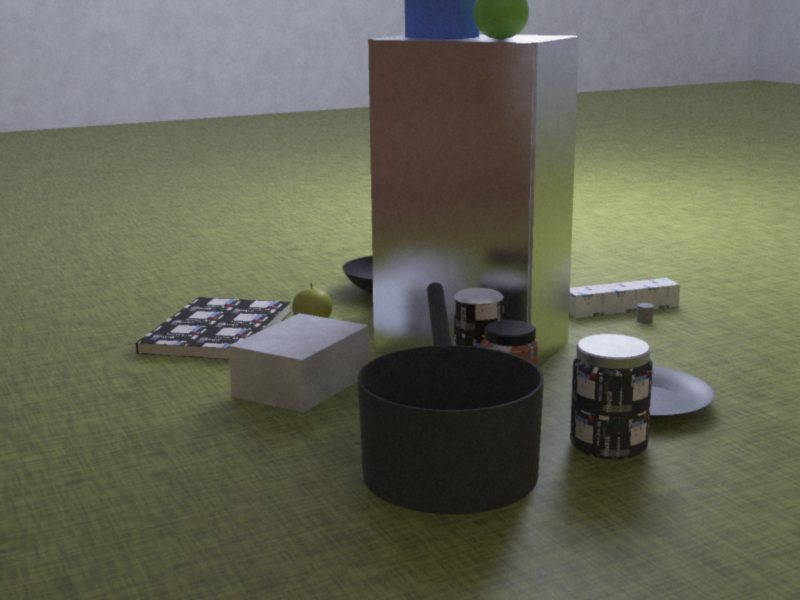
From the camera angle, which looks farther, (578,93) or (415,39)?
(578,93)

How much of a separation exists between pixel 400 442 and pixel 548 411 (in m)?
0.32

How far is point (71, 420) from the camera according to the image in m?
1.34

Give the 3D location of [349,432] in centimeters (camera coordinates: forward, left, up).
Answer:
(129.7, 6.1, -16.0)

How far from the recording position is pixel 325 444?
1264mm

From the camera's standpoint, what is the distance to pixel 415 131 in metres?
1.46

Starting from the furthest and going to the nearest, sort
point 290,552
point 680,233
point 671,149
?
point 671,149 > point 680,233 > point 290,552

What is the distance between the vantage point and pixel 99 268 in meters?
2.06

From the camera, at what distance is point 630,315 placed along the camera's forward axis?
68.19 inches

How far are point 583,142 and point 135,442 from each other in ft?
8.39

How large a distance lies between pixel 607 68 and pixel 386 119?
12.861 ft

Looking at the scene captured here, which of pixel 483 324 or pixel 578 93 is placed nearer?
pixel 483 324

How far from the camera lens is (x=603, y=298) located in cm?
172.5

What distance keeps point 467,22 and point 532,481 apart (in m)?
0.65

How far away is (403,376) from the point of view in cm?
124.2

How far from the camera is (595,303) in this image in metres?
1.72

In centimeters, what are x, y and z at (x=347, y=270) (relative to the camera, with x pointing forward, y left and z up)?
(189.2, 9.3, 5.2)
